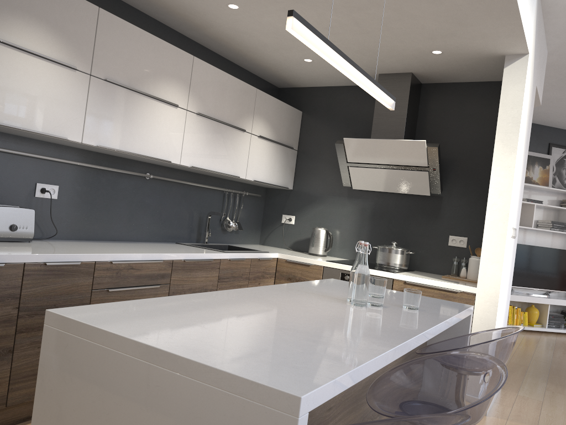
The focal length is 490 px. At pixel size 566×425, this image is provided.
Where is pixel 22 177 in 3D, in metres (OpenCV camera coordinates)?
(-1.53, -0.20, 2.88)

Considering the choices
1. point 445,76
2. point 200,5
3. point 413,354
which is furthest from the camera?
point 445,76

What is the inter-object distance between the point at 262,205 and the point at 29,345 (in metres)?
2.98

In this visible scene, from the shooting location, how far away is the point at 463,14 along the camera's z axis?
291 cm

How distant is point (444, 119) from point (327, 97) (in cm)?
117

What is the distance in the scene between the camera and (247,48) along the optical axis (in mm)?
4019

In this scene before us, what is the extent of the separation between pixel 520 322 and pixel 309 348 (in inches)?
259

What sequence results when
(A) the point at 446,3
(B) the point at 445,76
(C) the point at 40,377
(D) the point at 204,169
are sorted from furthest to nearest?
1. (B) the point at 445,76
2. (D) the point at 204,169
3. (A) the point at 446,3
4. (C) the point at 40,377

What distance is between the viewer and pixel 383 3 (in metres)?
2.89

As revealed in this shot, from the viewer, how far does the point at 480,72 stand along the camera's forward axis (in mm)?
3886

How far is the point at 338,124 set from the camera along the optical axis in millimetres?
4743

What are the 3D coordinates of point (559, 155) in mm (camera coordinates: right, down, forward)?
(4153, -850, 7358)

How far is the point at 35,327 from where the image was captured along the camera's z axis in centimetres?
240

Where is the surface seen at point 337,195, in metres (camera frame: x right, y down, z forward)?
(0.52, -0.16, 4.70)

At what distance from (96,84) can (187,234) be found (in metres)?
1.61

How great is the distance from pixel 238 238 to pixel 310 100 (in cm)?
155

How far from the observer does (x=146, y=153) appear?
326 centimetres

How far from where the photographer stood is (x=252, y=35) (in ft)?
12.1

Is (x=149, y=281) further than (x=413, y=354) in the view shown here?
Yes

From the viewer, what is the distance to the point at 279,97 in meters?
5.11

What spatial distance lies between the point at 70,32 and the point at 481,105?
314 centimetres

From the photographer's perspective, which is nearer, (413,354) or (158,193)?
(413,354)

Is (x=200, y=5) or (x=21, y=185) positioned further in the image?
(x=200, y=5)
